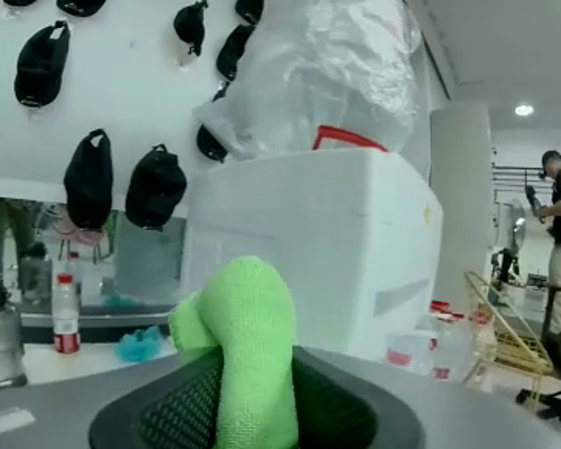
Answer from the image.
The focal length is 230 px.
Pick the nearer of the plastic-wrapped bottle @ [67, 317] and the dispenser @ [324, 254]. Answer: The dispenser.
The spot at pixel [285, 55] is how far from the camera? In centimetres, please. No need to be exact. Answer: 26 cm.
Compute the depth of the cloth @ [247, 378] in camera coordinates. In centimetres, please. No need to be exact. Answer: 8 cm.
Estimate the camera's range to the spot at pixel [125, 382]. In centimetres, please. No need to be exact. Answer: 6 cm.
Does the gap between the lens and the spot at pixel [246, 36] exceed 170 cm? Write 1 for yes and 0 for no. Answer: 0
